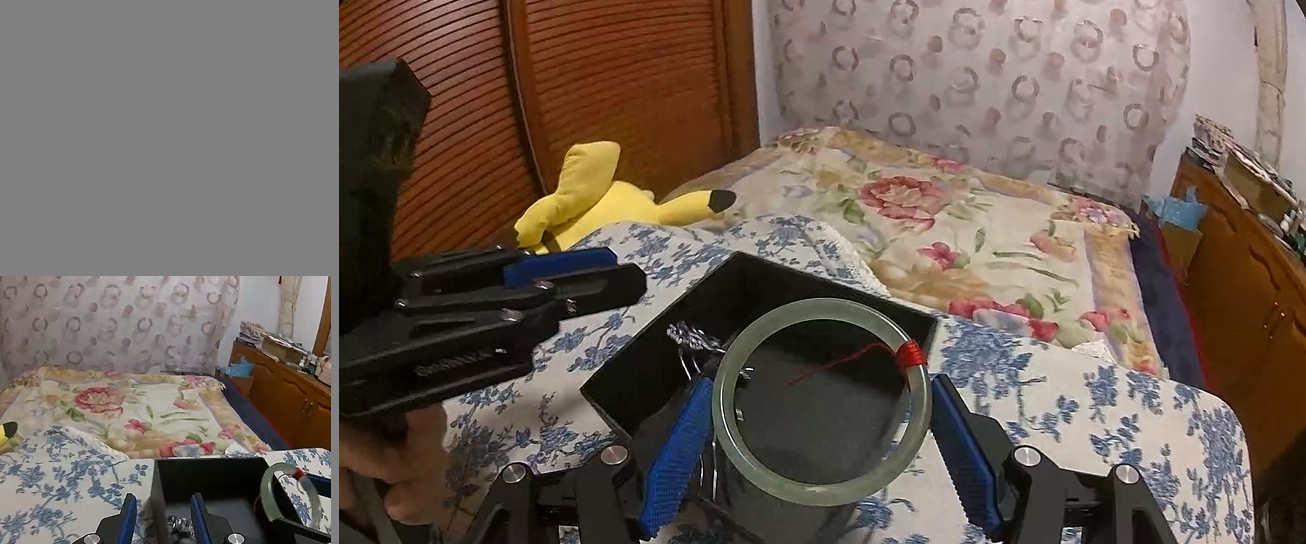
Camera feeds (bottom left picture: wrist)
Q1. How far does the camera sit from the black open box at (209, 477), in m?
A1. 0.218

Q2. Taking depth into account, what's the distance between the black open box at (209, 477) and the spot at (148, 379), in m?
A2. 1.133

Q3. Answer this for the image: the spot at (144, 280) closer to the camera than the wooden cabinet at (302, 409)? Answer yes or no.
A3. No

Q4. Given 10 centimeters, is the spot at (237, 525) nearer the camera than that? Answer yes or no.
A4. No

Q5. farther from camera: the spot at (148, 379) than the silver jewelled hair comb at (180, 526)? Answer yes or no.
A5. Yes

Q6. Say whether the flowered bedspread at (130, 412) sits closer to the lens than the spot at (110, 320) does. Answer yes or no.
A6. Yes

